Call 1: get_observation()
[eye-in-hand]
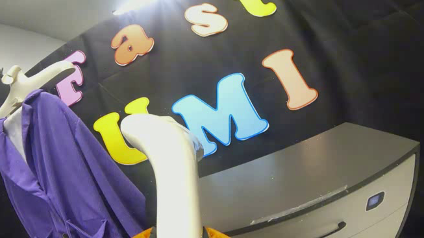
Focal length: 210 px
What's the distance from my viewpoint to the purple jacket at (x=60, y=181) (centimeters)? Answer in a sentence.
The distance from the camera to the purple jacket at (x=60, y=181) is 35.0 centimetres.
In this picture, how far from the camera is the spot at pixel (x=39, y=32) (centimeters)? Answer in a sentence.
The z-distance from the camera to the spot at pixel (x=39, y=32) is 204.2 centimetres.
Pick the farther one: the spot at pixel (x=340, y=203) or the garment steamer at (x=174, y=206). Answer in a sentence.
Comparing the garment steamer at (x=174, y=206) and the spot at pixel (x=340, y=203), the more distant object is the spot at pixel (x=340, y=203).
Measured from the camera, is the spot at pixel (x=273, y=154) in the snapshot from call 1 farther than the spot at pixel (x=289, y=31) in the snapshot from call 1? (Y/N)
N
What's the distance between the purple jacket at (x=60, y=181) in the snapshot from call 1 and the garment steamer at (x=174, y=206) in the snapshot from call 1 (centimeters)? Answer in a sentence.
The estimated distance from the garment steamer at (x=174, y=206) in the snapshot from call 1 to the purple jacket at (x=60, y=181) in the snapshot from call 1 is 38.5 centimetres.
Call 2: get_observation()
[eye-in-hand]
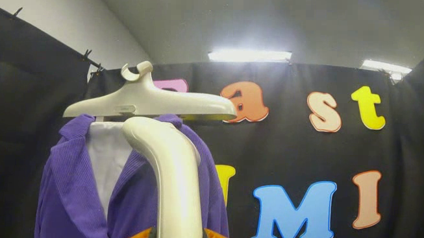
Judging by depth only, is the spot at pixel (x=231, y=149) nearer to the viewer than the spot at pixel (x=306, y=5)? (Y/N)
Y
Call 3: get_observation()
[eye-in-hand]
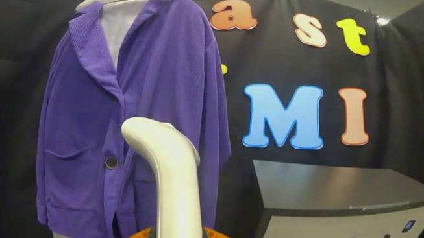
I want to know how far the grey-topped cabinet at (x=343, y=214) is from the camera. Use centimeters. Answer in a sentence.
From the viewpoint of this photo, the grey-topped cabinet at (x=343, y=214) is 27.5 centimetres away.
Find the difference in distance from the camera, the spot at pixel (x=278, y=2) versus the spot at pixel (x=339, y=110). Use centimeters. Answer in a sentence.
Measured from the camera, the spot at pixel (x=278, y=2) sits behind the spot at pixel (x=339, y=110) by 13.0 centimetres.
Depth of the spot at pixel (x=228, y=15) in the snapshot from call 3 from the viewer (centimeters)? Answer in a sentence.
Seen from the camera, the spot at pixel (x=228, y=15) in the snapshot from call 3 lies at a depth of 97.0 centimetres.
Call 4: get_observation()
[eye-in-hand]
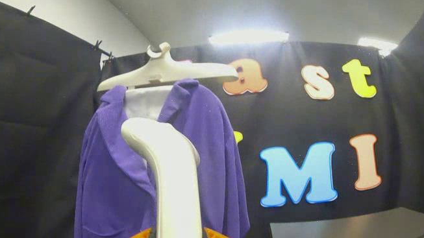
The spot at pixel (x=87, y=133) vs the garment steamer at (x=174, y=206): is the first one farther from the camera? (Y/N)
Y
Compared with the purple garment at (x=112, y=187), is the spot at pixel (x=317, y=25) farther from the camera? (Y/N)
Y
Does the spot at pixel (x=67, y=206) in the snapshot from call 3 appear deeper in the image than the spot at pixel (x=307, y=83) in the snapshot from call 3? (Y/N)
N
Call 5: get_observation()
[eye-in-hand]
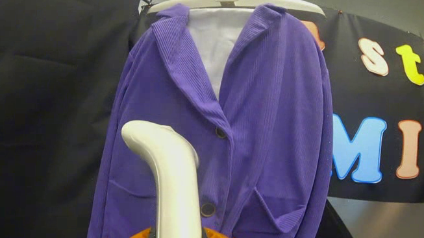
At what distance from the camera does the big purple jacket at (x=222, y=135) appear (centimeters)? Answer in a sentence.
The camera's distance to the big purple jacket at (x=222, y=135) comes out to 27.6 centimetres.
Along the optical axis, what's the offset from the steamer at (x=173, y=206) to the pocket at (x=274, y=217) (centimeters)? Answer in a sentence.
From the viewpoint, the pocket at (x=274, y=217) is farther than the steamer at (x=173, y=206) by approximately 12.9 centimetres.
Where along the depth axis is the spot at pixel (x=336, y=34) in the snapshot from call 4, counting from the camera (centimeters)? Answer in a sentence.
The camera sees the spot at pixel (x=336, y=34) in the snapshot from call 4 at a depth of 266.6 centimetres.
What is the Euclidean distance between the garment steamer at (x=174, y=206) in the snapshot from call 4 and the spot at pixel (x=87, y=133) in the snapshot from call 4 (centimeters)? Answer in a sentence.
A string stretched from the garment steamer at (x=174, y=206) in the snapshot from call 4 to the spot at pixel (x=87, y=133) in the snapshot from call 4 would measure 43.2 centimetres.
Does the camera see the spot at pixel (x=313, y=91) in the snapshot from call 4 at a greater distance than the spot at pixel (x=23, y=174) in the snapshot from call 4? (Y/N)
Y
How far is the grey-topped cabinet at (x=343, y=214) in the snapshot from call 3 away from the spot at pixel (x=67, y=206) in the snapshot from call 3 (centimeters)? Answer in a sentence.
Taking depth into account, the grey-topped cabinet at (x=343, y=214) in the snapshot from call 3 and the spot at pixel (x=67, y=206) in the snapshot from call 3 are 51.1 centimetres apart.
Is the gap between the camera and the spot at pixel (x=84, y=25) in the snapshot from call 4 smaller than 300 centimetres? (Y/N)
Y
